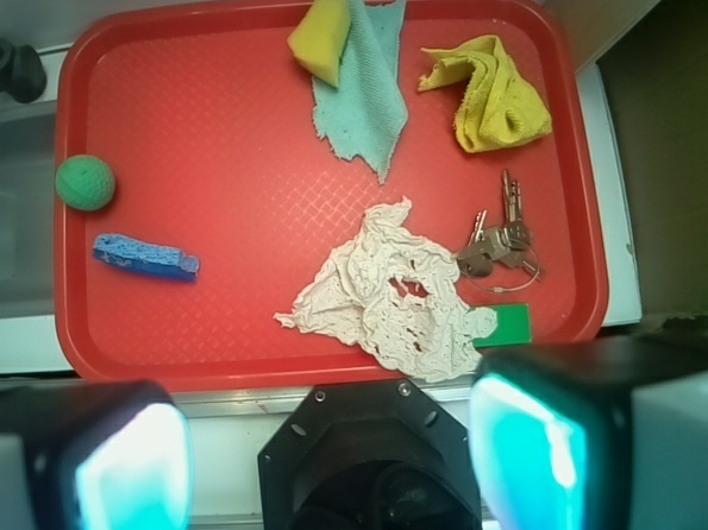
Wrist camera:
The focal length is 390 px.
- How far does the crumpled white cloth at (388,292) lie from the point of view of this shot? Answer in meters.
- About 0.281 m.
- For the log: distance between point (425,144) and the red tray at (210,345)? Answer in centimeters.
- About 21.9 cm.
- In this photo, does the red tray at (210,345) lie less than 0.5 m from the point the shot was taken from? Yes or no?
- Yes.
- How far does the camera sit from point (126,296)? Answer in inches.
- About 10.9 in.
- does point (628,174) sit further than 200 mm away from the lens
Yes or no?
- Yes.
